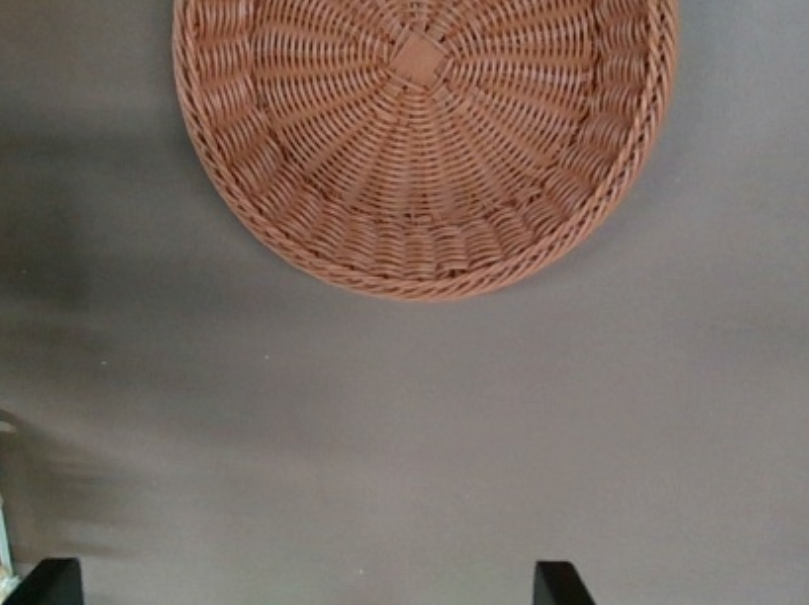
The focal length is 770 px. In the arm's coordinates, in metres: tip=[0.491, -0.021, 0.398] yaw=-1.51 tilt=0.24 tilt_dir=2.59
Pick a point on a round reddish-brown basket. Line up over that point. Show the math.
Round reddish-brown basket: at (424, 58)
Spot straight below the gripper: (428, 202)
Offset right in the picture ≈ -0.003 m
Offset up in the picture ≈ 0.092 m
Picture right, in the arm's axes = (cos(yaw), sin(yaw)) = (cos(-1.51), sin(-1.51)) = (0.061, -0.998)
Picture up, in the arm's axes = (-sin(yaw), cos(yaw)) = (0.998, 0.061)
Move = offset right * picture right + offset up * picture up = -0.003 * (0.061, -0.998) + 0.092 * (0.998, 0.061) = (0.092, 0.009) m
Goal = tip + move = (0.491, -0.021) + (0.092, 0.009) = (0.583, -0.012) m
Length of the move = sqrt(0.092^2 + 0.009^2) = 0.092 m
Lined up already (within 0.02 m)? 0.092 >= 0.02, so no
